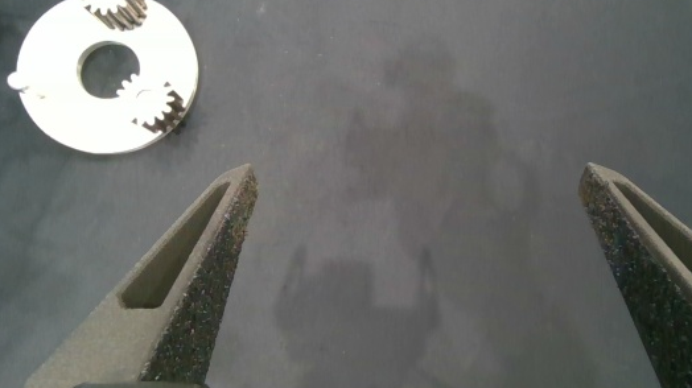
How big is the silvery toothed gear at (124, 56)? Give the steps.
Actual size ≈ 13.8 cm
Endpoints: (49, 134), (168, 11)
Size in pixels = sqrt((168 - 49)^2 + (134 - 11)^2) = 171 px
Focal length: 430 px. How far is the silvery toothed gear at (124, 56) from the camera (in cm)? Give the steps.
Depth = focal length * actual size / size in pixels = 430 * 13.8 / 171 = 34.7 cm
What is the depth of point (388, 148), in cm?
36.5
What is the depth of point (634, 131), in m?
0.385
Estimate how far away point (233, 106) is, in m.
0.358
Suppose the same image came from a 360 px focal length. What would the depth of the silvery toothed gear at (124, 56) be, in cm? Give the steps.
Depth = focal length * actual size / size in pixels = 360 * 13.8 / 171 = 29.1 cm
